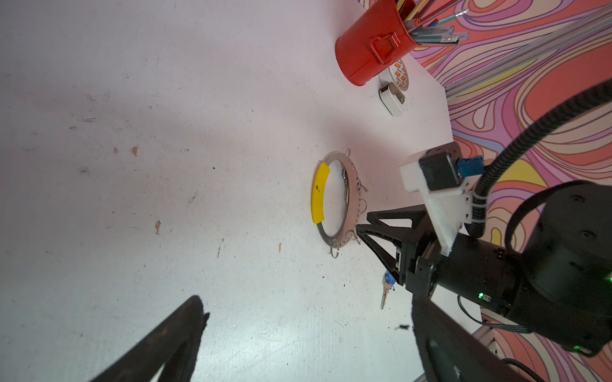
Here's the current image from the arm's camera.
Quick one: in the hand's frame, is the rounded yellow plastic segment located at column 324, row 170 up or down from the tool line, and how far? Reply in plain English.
You'd move 0.030 m down.
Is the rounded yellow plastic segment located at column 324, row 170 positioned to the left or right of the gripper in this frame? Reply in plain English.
It's right for the rounded yellow plastic segment.
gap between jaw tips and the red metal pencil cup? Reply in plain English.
0.370 m from the fingertips.
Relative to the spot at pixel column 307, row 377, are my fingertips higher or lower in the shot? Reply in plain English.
The fingertips are higher in the shot.
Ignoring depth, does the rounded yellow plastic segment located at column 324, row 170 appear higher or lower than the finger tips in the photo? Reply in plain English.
In the photo, the rounded yellow plastic segment located at column 324, row 170 appears higher than the finger tips.
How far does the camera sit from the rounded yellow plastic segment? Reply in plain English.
Around 0.308 m.
